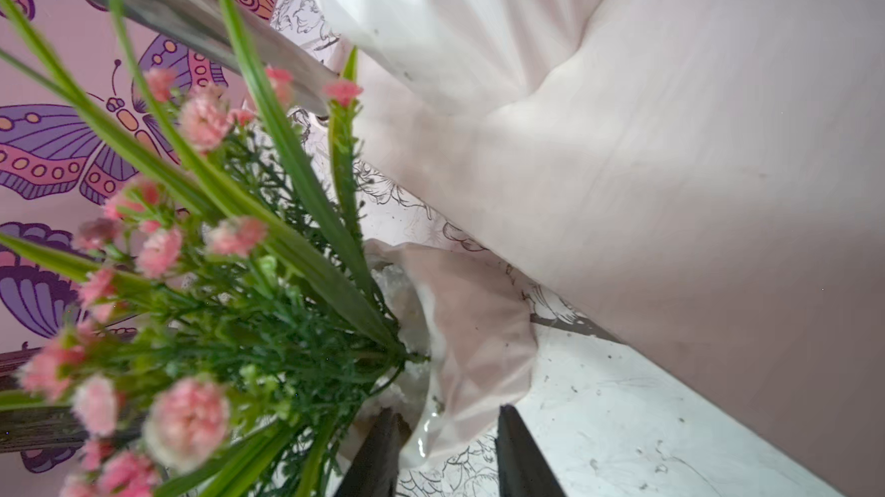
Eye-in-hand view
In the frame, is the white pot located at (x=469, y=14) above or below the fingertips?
Above.
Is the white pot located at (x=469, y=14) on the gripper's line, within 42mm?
Nope.
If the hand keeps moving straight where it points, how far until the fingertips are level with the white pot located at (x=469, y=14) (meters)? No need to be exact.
0.05m.
